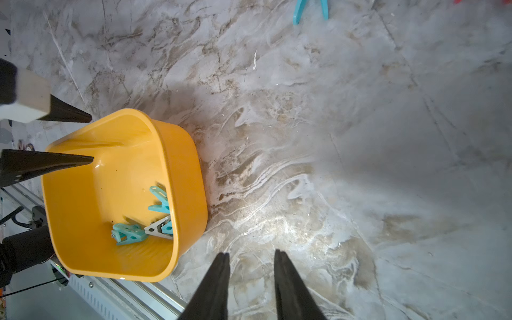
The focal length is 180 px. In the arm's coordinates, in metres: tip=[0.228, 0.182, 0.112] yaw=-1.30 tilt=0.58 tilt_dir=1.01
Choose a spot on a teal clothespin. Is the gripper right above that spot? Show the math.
Teal clothespin: pixel (127, 234)
Going straight down, the gripper lands at: (292, 208)
Gap right in the image ≈ -0.237 m
Gap up in the image ≈ -0.061 m
Image right, in the arm's axes = (cos(yaw), sin(yaw)) = (cos(-1.30), sin(-1.30)) = (0.267, -0.964)
Image up, in the arm's axes = (-sin(yaw), cos(yaw)) = (0.964, 0.267)
Move = gap right * image right + gap up * image up = -0.237 * (0.267, -0.964) + (-0.061) * (0.964, 0.267) = (-0.122, 0.212) m
Target = tip + move = (0.228, 0.182) + (-0.122, 0.212) = (0.106, 0.394) m
Distance to move = sqrt((-0.122)^2 + 0.212^2) = 0.245 m
Lined up (within 0.02 m)? 0.245 >= 0.02, so no
